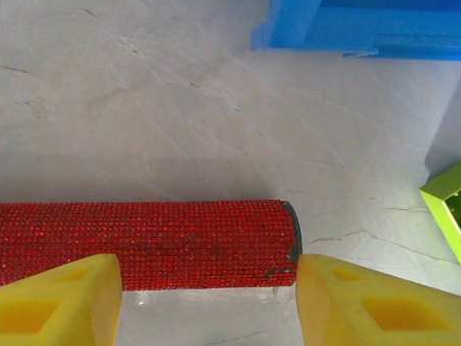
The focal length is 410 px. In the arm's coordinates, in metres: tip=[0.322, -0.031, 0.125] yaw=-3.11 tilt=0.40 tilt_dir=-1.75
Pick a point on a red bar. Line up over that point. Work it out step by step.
Red bar: at (77, 235)
Where the gripper would land: (187, 181)
Offset right in the image ≈ -0.048 m
Offset up in the image ≈ -0.016 m
Image right, in the arm's axes = (cos(yaw), sin(yaw)) = (cos(-3.11), sin(-3.11)) = (-1.000, -0.032)
Image up, in the arm's axes = (-sin(yaw), cos(yaw)) = (0.032, -1.000)
Move = offset right × image right + offset up × image up = -0.048 × (-1.000, -0.032) + (-0.016) × (0.032, -1.000) = (0.047, 0.018) m
Target = tip + move = (0.322, -0.031) + (0.047, 0.018) = (0.369, -0.013) m
Distance to move = √(0.047² + 0.018²) = 0.050 m
Lined up to begin with (within 0.02 m)? 0.050 ≥ 0.02, so no
